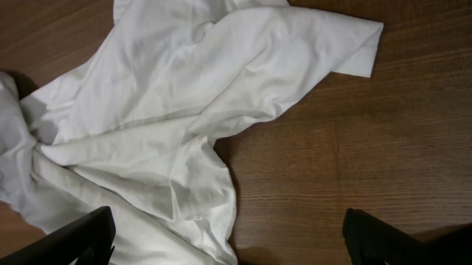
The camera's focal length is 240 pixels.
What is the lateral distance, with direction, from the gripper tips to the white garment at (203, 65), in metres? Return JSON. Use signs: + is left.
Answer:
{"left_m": 0.032}
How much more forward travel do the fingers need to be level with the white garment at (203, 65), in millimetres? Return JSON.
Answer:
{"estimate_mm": 182}
